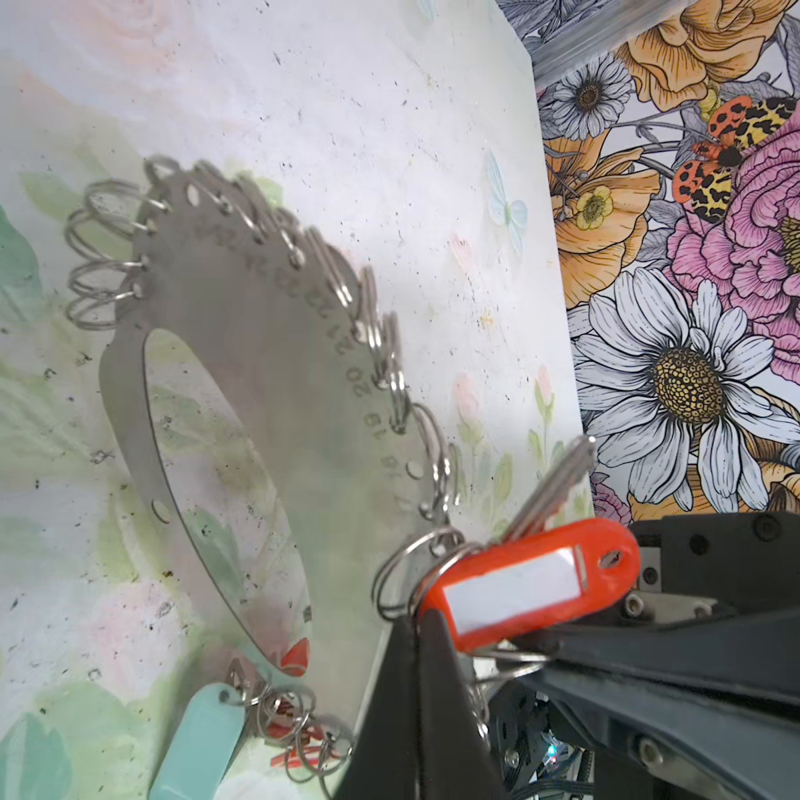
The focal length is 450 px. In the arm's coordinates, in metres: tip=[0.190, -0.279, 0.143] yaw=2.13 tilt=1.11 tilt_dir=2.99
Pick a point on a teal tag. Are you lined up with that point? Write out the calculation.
Teal tag: pixel (194, 765)
Going straight down, the gripper lands at: (136, 593)
Error right in the image ≈ 0.028 m
Error up in the image ≈ -0.060 m
Image right, in the arm's axes = (cos(yaw), sin(yaw)) = (cos(2.13), sin(2.13)) = (-0.531, 0.848)
Image up, in the arm's axes = (-sin(yaw), cos(yaw)) = (-0.848, -0.531)
Move = error right · image right + error up · image up = 0.028 · (-0.531, 0.848) + (-0.060) · (-0.848, -0.531) = (0.036, 0.056) m
Target = tip + move = (0.190, -0.279) + (0.036, 0.056) = (0.226, -0.223) m
Distance to move = √(0.036² + 0.056²) = 0.067 m
Lined up (within 0.02 m)? 0.067 ≥ 0.02, so no
